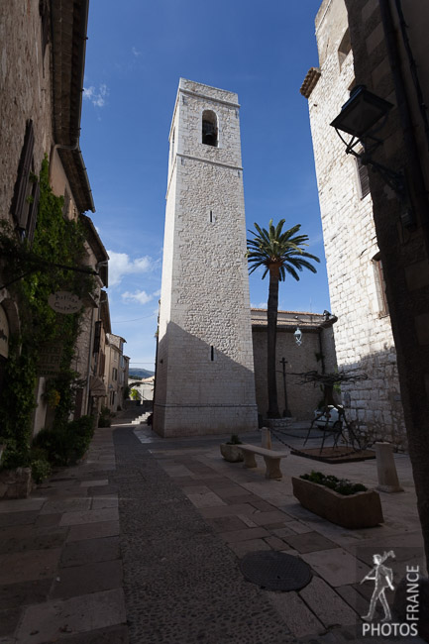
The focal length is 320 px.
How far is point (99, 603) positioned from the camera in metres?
2.56

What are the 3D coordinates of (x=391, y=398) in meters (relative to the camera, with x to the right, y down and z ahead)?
(4.83, 2.09, 8.70)

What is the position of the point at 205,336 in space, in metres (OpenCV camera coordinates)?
(-0.46, 0.74, 16.52)

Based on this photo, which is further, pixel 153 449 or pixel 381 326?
pixel 153 449

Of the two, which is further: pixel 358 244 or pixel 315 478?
pixel 358 244

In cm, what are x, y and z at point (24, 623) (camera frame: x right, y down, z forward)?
(-138, 220, 233)

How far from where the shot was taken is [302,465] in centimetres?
796

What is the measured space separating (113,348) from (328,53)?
26939 millimetres

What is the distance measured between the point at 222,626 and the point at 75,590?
136 centimetres

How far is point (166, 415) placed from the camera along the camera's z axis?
14805mm

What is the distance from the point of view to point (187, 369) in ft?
51.9

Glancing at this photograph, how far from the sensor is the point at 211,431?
15.4 meters

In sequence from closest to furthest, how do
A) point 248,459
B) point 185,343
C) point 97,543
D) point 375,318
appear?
point 97,543
point 248,459
point 375,318
point 185,343

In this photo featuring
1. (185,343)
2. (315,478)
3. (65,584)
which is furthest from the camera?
(185,343)

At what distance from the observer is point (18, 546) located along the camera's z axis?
12.0 feet

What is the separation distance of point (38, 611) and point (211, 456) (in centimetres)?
755

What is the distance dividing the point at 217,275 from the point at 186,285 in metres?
1.90

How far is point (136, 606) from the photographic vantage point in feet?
8.27

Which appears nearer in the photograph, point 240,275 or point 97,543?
point 97,543

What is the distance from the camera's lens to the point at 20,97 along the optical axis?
17.4 feet

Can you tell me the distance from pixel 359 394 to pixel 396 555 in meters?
7.24

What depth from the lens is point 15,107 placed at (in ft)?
16.7

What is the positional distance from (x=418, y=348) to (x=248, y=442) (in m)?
10.8
